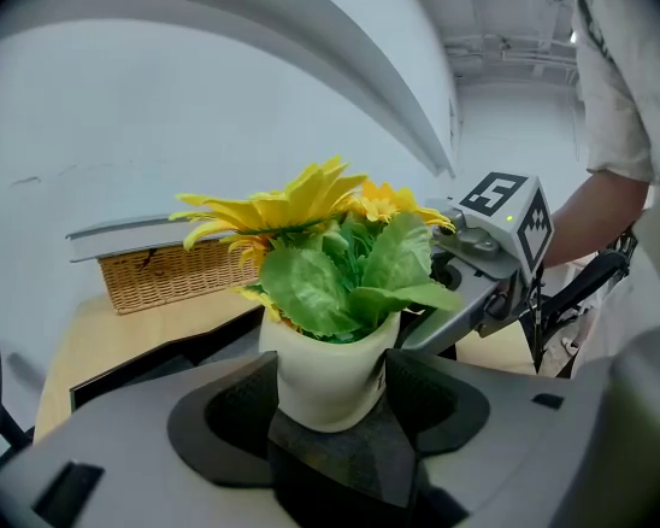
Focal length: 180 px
Point to the pot.
Answer: (324,379)
distance camera the surface at (266,183)
A rough figure will do.
Answer: 18 in
Estimate the camera's range to the surface at (280,333). A rough figure will do.
Answer: 4 in
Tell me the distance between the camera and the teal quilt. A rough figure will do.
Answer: not in this picture
Any basket in view? (yes/no)
Answer: yes
